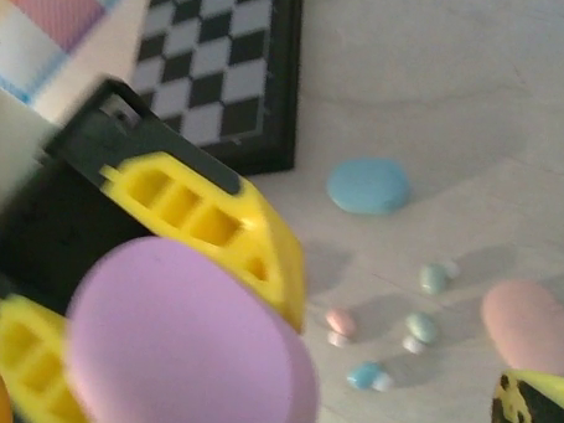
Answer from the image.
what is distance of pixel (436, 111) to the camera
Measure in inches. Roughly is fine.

approx. 16 in

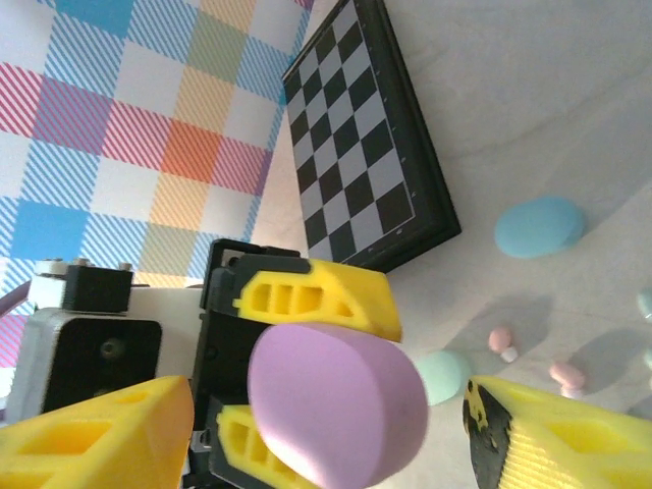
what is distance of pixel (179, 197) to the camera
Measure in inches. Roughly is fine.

approx. 27 in

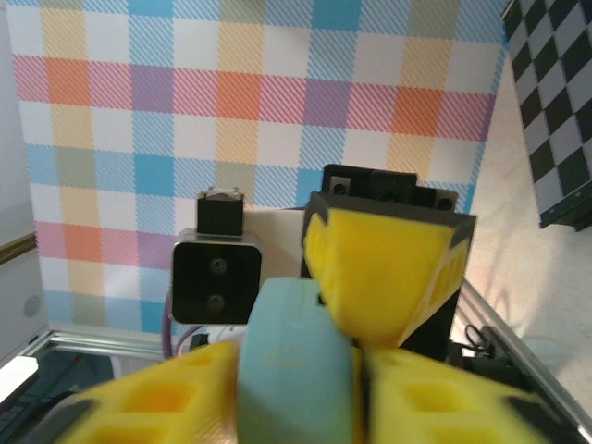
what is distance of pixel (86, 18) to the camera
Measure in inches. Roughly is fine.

approx. 27 in

